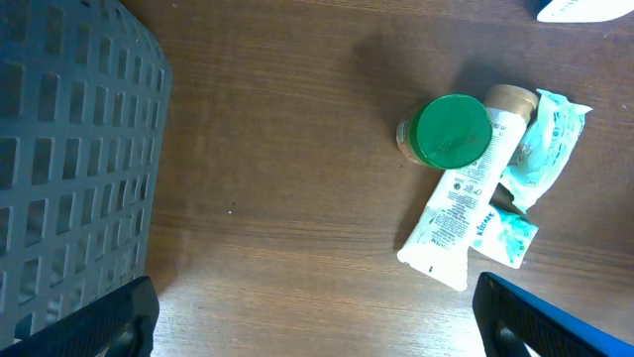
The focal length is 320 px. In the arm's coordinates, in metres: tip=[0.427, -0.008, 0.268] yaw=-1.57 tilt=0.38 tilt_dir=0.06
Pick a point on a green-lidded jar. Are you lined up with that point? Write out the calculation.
Green-lidded jar: at (443, 137)
Where the gripper would land: (323, 191)
Offset right in the picture ≈ 0.104 m
Offset up in the picture ≈ 0.058 m
Picture right, in the arm's axes = (cos(yaw), sin(yaw)) = (cos(-1.57), sin(-1.57)) = (0.001, -1.000)
Picture up, in the arm's axes = (-sin(yaw), cos(yaw)) = (1.000, 0.001)
Move = offset right × picture right + offset up × picture up = 0.104 × (0.001, -1.000) + 0.058 × (1.000, 0.001) = (0.058, -0.104) m
Target = tip + move = (0.427, -0.008) + (0.058, -0.104) = (0.485, -0.112) m
Length of the move = √(0.058² + (-0.104)²) = 0.119 m
Lined up (within 0.02 m)? 0.119 ≥ 0.02, so no
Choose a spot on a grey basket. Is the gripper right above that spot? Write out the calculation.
Grey basket: at (86, 70)
Where the gripper would land: (323, 191)
Offset right in the picture ≈ -0.150 m
Offset up in the picture ≈ 0.092 m
Picture right, in the arm's axes = (cos(yaw), sin(yaw)) = (cos(-1.57), sin(-1.57)) = (0.001, -1.000)
Picture up, in the arm's axes = (-sin(yaw), cos(yaw)) = (1.000, 0.001)
Move = offset right × picture right + offset up × picture up = -0.150 × (0.001, -1.000) + 0.092 × (1.000, 0.001) = (0.092, 0.150) m
Target = tip + move = (0.427, -0.008) + (0.092, 0.150) = (0.519, 0.142) m
Length of the move = √(0.092² + 0.150²) = 0.176 m
Lined up (within 0.02 m)? 0.176 ≥ 0.02, so no
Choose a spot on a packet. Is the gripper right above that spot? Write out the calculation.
Packet: at (538, 162)
Where the gripper would land: (323, 191)
Offset right in the picture ≈ 0.216 m
Offset up in the picture ≈ 0.038 m
Picture right, in the arm's axes = (cos(yaw), sin(yaw)) = (cos(-1.57), sin(-1.57)) = (0.001, -1.000)
Picture up, in the arm's axes = (-sin(yaw), cos(yaw)) = (1.000, 0.001)
Move = offset right × picture right + offset up × picture up = 0.216 × (0.001, -1.000) + 0.038 × (1.000, 0.001) = (0.038, -0.216) m
Target = tip + move = (0.427, -0.008) + (0.038, -0.216) = (0.465, -0.224) m
Length of the move = √(0.038² + (-0.216)²) = 0.219 m
Lined up (within 0.02 m)? 0.219 ≥ 0.02, so no
